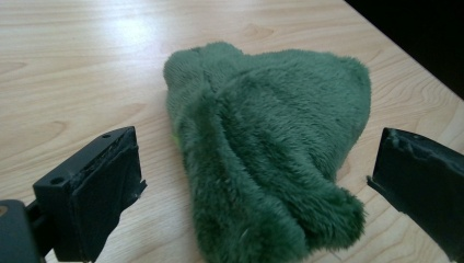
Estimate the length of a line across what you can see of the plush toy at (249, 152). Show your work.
Real span ≈ 8.0 cm
Opposite edges: (181, 152), (348, 152)
Span in pixels = 348 − 181 = 167 px
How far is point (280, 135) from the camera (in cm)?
9.2
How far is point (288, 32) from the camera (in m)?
0.28
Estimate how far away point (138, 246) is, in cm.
12.4
